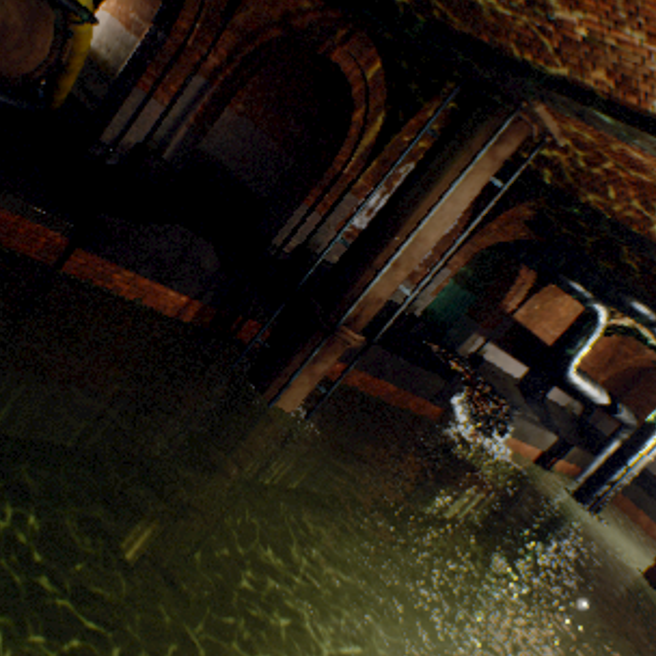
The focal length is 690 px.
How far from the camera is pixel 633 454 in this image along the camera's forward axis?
82.5 ft

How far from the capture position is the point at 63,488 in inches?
452

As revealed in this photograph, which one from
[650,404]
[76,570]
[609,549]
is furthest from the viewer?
[650,404]

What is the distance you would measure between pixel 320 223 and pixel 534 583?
64.5 ft

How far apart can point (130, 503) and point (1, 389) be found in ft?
12.2

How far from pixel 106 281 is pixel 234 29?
4.69 m

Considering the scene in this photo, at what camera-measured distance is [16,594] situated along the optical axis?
9546 millimetres

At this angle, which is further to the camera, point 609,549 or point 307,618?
point 609,549

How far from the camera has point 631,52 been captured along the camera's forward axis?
21.4 feet

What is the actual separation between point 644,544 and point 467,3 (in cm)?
2899

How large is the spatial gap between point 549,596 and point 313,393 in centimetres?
1819

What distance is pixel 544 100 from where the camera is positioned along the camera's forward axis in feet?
26.6

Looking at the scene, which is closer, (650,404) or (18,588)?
(18,588)

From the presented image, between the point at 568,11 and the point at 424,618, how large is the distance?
54.4 ft

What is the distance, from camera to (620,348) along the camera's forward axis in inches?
1215

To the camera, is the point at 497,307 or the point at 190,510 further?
the point at 497,307

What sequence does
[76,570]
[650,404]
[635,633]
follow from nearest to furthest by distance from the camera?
[76,570]
[635,633]
[650,404]

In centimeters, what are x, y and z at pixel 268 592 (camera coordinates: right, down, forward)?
(-136, 538, 1456)

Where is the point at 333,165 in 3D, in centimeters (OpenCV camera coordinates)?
(0, -352, 1482)

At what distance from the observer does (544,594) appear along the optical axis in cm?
2894

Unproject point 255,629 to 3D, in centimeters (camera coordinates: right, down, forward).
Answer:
(-150, 564, 1341)

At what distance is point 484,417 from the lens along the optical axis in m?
21.5

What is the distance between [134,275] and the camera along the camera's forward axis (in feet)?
34.1
